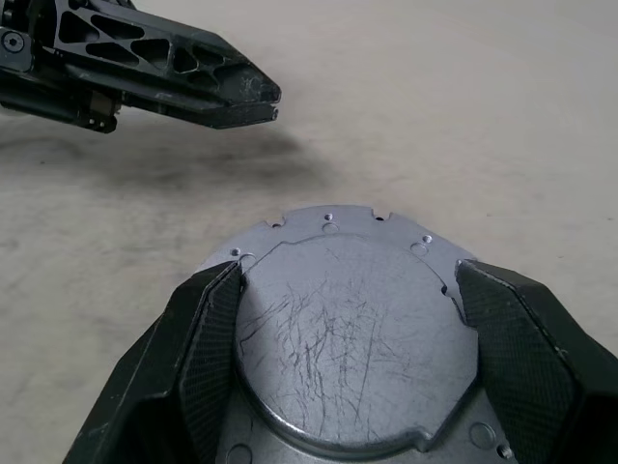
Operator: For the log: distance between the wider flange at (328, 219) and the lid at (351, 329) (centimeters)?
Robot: approx. 3.9 cm
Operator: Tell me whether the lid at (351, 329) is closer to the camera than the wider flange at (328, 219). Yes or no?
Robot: yes
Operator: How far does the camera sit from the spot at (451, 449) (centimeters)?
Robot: approx. 7.4 cm
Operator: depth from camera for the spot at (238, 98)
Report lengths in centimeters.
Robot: approx. 13.6 cm
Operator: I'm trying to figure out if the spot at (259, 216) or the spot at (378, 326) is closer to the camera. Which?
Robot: the spot at (378, 326)
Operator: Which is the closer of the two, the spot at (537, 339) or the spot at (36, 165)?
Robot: the spot at (537, 339)
